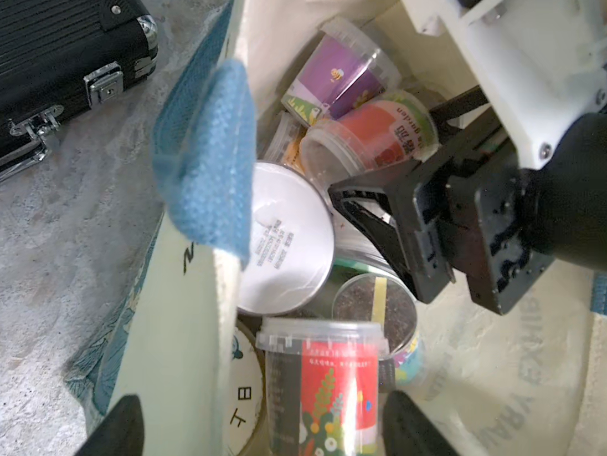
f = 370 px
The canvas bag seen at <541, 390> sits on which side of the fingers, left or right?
right
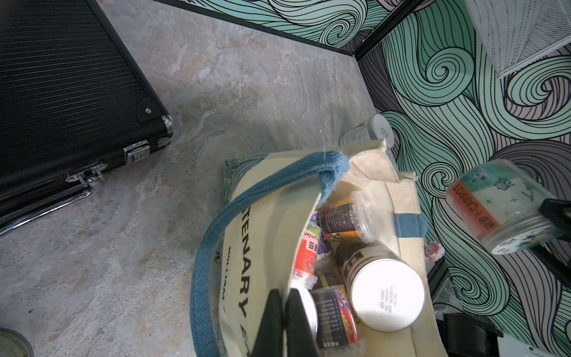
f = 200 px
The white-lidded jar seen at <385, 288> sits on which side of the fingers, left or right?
right
